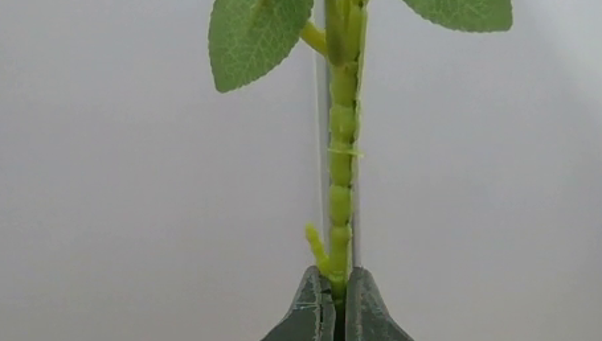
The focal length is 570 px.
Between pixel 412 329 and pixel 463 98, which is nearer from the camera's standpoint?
pixel 463 98

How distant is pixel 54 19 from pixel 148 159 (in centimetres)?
11.9

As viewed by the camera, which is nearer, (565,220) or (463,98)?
(565,220)

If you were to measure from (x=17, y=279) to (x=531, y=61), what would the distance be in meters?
0.459

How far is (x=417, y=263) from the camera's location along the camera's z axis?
23.69 inches

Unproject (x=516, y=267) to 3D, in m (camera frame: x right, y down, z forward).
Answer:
(0.213, 0.096, 0.543)

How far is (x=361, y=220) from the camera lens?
63.1 cm

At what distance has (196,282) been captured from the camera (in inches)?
18.02

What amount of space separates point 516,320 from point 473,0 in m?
0.517

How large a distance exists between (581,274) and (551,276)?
2.8 centimetres

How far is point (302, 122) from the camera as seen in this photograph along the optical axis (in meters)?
0.573

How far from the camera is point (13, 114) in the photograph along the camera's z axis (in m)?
0.417

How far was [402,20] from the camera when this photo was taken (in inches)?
22.83

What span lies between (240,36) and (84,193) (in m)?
0.331

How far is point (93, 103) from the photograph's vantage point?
1.390 feet

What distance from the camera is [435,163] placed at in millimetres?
578

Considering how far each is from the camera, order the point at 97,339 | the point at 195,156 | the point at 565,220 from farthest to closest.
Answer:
the point at 565,220 → the point at 195,156 → the point at 97,339

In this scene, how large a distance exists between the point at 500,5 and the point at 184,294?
390mm

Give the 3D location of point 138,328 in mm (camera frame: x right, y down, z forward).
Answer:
(-117, 115, 416)

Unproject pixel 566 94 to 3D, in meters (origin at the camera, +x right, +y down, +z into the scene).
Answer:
(0.240, -0.069, 0.505)

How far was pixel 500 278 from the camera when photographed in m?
0.554

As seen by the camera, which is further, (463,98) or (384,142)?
(384,142)

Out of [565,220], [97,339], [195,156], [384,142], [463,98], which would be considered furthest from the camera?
[384,142]
